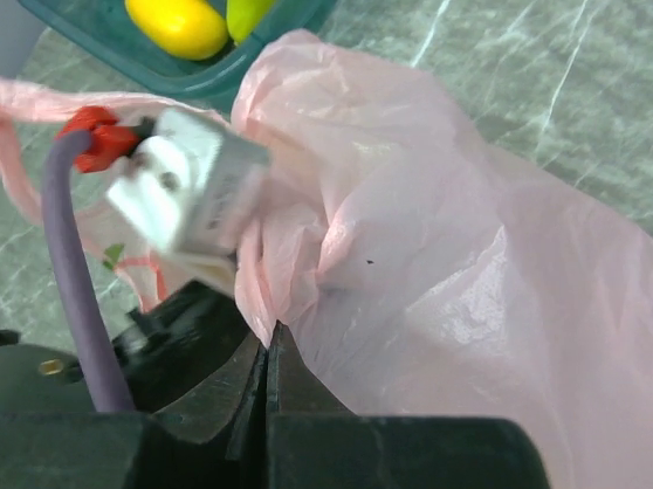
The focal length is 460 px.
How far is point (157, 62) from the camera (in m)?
0.469
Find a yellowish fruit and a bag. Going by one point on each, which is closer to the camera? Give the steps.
Yellowish fruit: pixel (188, 29), depth ~ 40.9 cm
Bag: pixel (451, 233), depth ~ 23.5 cm
Compare the depths: 23.5 < 40.9
Answer: bag
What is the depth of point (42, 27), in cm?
58.4
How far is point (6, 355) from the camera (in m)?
0.132
